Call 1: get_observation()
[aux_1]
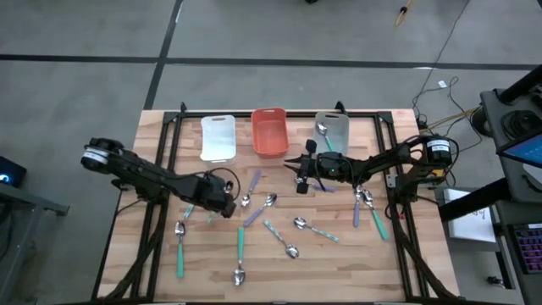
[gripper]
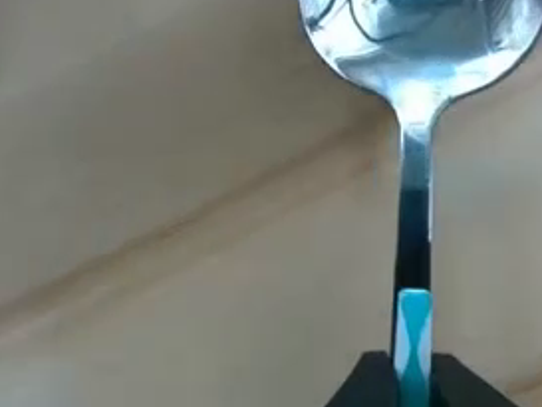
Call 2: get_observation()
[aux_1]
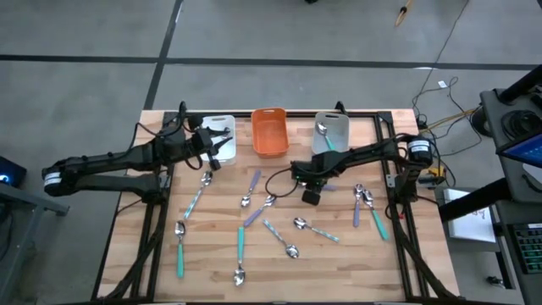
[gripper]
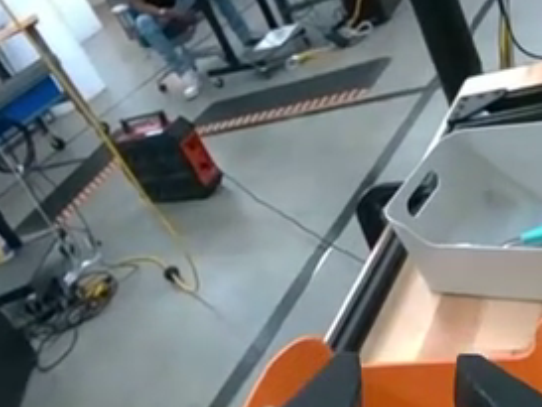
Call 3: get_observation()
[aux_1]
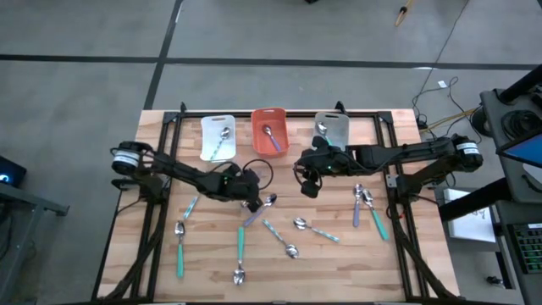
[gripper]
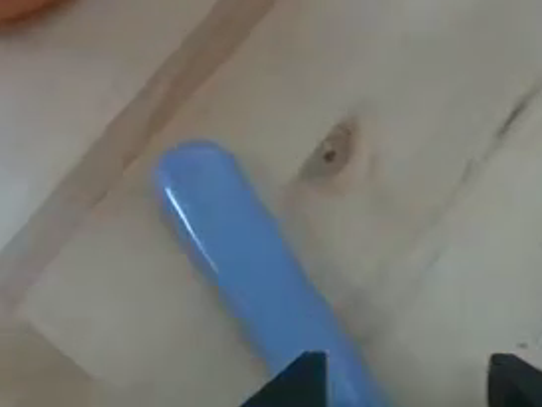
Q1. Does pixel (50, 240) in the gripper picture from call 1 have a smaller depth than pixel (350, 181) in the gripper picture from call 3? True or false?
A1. true

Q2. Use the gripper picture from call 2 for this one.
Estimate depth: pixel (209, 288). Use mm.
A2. ~2507 millimeters

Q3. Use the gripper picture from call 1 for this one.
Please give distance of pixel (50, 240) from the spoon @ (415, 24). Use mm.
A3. ~71 millimeters

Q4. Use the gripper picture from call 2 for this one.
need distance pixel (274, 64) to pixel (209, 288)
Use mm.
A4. ~2553 millimeters

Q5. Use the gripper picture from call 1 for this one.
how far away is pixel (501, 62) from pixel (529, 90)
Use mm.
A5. ~23 millimeters

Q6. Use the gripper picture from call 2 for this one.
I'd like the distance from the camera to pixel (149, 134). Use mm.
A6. ~3210 millimeters

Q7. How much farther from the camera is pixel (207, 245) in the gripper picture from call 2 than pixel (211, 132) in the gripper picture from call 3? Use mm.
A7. 2687 millimeters

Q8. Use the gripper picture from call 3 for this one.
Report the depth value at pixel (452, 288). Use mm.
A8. ~125 millimeters

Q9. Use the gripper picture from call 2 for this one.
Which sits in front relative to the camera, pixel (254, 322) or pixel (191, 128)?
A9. pixel (254, 322)

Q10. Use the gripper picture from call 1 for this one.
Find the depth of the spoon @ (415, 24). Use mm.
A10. ~95 millimeters

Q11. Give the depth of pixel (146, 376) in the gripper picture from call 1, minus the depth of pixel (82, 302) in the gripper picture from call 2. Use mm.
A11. -2783 millimeters

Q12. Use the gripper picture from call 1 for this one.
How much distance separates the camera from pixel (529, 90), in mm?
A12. ~113 millimeters

